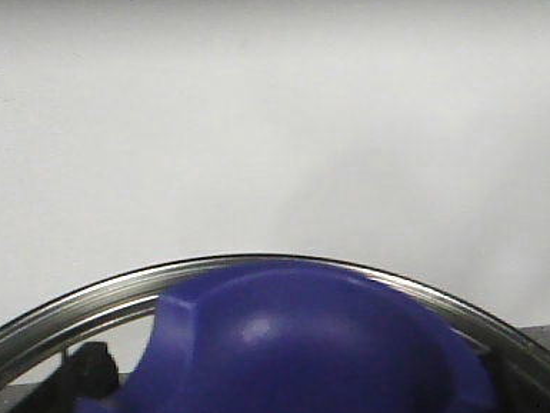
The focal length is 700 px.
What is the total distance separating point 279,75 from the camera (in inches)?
15.53

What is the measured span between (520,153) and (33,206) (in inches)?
11.85

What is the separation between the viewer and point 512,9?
398 millimetres

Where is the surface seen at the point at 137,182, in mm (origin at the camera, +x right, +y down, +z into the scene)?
(-80, -14, 415)

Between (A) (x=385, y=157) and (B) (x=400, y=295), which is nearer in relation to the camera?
(B) (x=400, y=295)

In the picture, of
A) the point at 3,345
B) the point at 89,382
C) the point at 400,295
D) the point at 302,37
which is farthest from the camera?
the point at 302,37

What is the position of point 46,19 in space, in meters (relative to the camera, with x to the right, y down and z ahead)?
(-0.115, -0.094, 0.358)

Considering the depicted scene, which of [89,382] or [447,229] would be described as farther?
[447,229]

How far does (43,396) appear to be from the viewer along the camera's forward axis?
92 mm

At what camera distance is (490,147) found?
44.3cm

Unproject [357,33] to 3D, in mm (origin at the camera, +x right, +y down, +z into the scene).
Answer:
(46, -96, 390)

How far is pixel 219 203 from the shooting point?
432 millimetres

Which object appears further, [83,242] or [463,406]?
[83,242]

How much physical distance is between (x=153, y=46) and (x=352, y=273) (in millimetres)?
282

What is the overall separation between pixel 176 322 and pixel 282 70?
0.984 ft

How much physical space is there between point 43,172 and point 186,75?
0.099 meters

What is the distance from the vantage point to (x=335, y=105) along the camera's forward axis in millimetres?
410

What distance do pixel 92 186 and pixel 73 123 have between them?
0.041 meters

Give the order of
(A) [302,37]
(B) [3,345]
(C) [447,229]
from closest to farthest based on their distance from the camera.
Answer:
(B) [3,345] < (A) [302,37] < (C) [447,229]

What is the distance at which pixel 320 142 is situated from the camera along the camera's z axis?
1.381 feet

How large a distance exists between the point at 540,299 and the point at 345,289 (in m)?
0.445

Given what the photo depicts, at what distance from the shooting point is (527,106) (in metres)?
0.431

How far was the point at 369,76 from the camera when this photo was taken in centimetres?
40.4
